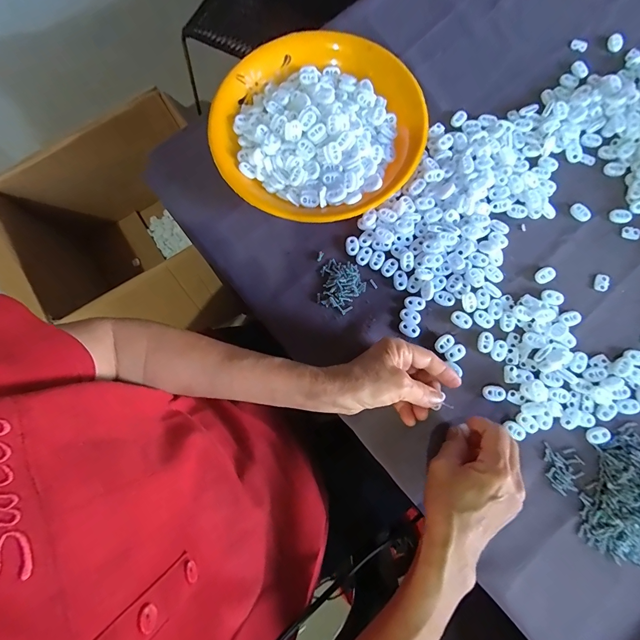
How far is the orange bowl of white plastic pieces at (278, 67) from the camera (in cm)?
40.4
